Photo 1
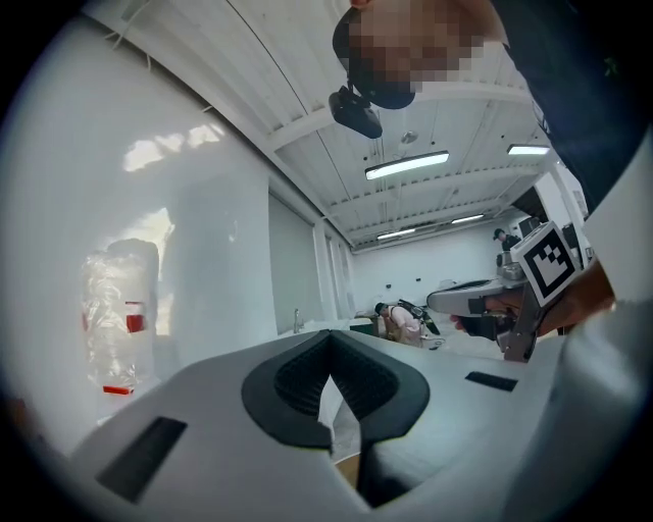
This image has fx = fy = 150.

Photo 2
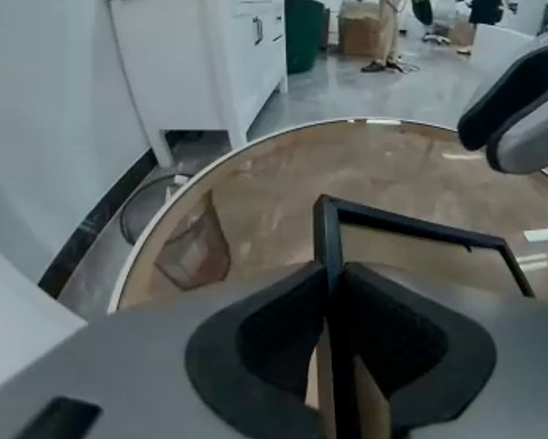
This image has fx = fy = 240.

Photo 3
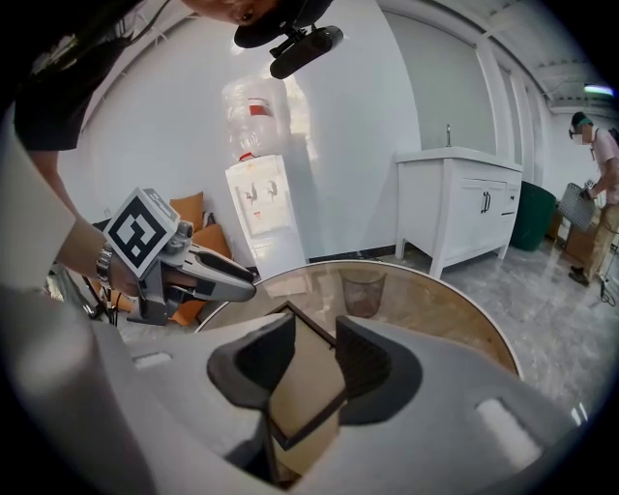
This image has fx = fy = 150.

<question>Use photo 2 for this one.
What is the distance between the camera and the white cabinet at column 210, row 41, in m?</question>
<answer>0.66 m.</answer>
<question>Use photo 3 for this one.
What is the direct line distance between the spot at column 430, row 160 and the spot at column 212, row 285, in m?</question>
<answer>About 0.99 m apart.</answer>
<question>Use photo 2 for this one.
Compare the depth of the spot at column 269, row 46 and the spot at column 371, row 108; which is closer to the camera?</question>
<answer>It's the spot at column 269, row 46.</answer>
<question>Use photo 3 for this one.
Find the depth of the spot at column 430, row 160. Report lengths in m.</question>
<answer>The spot at column 430, row 160 sits about 0.58 m away.</answer>
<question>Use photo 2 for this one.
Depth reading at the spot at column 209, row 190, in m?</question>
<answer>The depth is 0.34 m.</answer>
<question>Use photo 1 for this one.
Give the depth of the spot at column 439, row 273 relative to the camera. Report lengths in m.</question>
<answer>The spot at column 439, row 273 sits about 4.10 m away.</answer>
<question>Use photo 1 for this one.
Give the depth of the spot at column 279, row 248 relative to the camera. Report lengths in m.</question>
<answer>Roughly 1.85 m.</answer>
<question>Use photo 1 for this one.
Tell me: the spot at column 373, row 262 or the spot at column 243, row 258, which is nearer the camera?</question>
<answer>The spot at column 243, row 258 is the nearer one.</answer>
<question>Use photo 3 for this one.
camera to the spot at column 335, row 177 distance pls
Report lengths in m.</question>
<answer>Maybe 0.94 m.</answer>
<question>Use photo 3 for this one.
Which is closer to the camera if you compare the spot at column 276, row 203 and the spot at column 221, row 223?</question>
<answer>Closer: the spot at column 276, row 203</answer>
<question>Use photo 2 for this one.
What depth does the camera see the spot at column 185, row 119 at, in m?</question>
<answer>Maybe 0.94 m.</answer>
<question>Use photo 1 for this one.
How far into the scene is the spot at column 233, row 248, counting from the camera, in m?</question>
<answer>It's 1.04 m away.</answer>
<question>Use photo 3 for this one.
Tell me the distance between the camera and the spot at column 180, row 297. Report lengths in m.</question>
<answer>Looks like 0.15 m.</answer>
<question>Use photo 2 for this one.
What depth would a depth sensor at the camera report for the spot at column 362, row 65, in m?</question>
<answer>The depth is 2.01 m.</answer>
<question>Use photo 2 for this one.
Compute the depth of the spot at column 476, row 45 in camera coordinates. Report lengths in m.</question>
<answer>The camera is 1.86 m from the spot at column 476, row 45.</answer>
